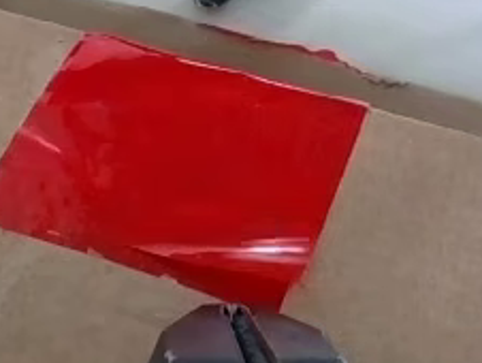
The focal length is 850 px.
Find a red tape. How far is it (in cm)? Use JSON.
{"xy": [161, 163], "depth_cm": 12.1}
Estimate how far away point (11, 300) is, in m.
0.107
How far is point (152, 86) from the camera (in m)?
0.129
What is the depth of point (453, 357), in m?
0.104
